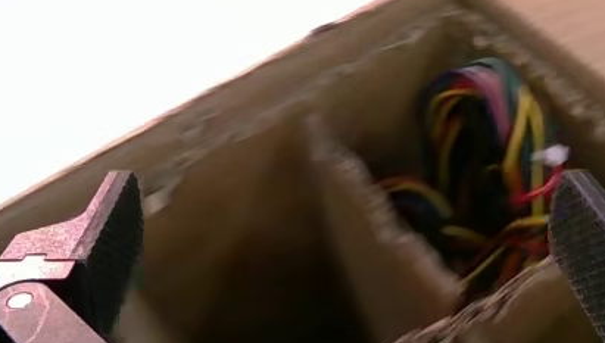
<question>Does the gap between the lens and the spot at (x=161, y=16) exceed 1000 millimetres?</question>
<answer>Nope.</answer>
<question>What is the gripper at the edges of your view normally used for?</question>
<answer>It is normally used for grasping and holding objects.</answer>
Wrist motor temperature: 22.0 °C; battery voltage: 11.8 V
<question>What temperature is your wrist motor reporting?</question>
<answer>My wrist motor is reporting 22.0 °C.</answer>
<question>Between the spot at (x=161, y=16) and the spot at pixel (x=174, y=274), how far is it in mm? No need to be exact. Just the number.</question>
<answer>501</answer>
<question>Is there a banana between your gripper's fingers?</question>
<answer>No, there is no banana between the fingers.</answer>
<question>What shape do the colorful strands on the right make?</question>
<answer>They bend over into a rounded loop.</answer>
